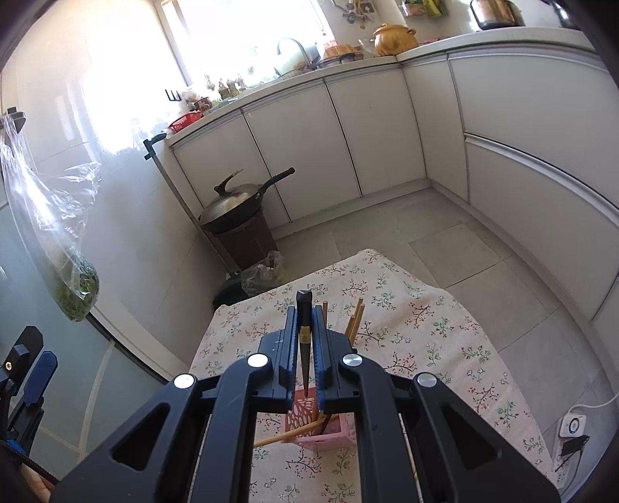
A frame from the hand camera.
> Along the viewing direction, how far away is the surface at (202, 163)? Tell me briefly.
It's roughly 1027 mm from the lens.
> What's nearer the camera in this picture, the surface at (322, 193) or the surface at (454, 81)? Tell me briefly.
The surface at (454, 81), it seems.
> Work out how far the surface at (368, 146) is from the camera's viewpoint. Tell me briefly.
Close to 1059 mm.
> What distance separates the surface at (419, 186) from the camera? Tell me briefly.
I'd say 1206 mm.
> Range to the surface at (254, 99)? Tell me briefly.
Roughly 891 mm from the viewpoint.
